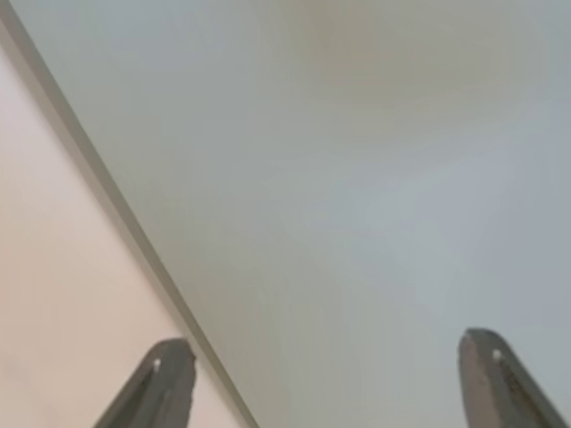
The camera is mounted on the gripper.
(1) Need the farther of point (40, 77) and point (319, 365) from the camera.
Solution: point (319, 365)
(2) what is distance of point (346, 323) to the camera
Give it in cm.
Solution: 35.3 cm
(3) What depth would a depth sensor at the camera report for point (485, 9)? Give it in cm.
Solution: 26.1 cm
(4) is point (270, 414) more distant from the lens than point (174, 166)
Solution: yes
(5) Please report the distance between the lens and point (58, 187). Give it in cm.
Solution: 30.6 cm
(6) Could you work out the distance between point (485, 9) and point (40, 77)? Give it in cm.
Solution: 18.5 cm
